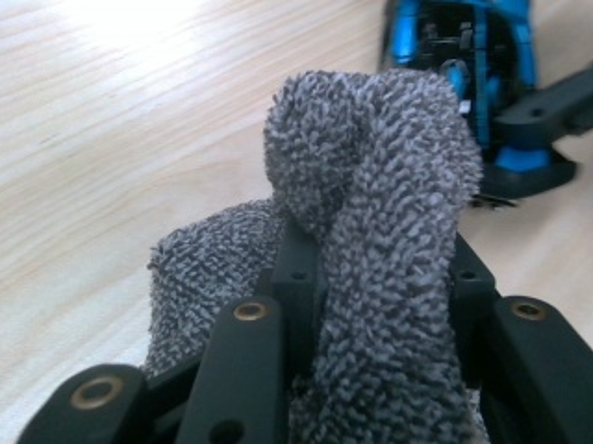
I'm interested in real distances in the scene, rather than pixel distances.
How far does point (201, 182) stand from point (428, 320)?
0.11 metres

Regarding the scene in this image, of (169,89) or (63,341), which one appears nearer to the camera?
(63,341)

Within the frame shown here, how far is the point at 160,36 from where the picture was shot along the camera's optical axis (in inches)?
7.01

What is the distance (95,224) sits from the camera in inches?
5.43

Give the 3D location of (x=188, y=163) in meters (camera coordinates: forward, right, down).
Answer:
(0.151, -0.040, -0.022)

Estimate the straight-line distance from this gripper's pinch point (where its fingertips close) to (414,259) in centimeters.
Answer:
4.7

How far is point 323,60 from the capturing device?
0.598 feet

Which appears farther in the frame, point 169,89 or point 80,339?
point 169,89

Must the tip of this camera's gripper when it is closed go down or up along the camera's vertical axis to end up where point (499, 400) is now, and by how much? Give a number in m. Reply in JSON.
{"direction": "down", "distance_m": 0.022}

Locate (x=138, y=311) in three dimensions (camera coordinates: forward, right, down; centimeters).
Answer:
(12.7, -4.8, 2.8)

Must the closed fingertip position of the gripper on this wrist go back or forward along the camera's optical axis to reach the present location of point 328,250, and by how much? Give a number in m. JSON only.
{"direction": "back", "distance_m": 0.035}

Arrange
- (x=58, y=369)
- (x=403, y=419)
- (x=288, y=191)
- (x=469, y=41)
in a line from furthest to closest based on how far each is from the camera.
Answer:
(x=469, y=41) > (x=58, y=369) > (x=288, y=191) > (x=403, y=419)

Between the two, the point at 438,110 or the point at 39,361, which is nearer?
the point at 438,110

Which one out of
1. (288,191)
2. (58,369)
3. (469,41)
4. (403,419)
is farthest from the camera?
(469,41)

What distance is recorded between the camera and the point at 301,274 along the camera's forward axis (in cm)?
7.3

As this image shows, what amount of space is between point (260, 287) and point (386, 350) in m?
0.03

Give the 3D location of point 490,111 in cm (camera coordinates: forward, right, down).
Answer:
(13.7, 6.9, -3.9)

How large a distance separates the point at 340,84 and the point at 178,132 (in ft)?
0.32

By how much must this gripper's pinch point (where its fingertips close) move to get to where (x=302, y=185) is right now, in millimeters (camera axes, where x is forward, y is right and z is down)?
(-31, -18, -14)

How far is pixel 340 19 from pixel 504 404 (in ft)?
0.61

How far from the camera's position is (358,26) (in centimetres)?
19.5

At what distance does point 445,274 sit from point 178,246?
58 millimetres

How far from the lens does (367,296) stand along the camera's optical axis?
6.5cm

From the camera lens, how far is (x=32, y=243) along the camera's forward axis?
0.437 feet

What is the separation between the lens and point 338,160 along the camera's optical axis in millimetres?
77

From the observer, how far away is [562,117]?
116 mm

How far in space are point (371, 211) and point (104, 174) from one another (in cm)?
11.2
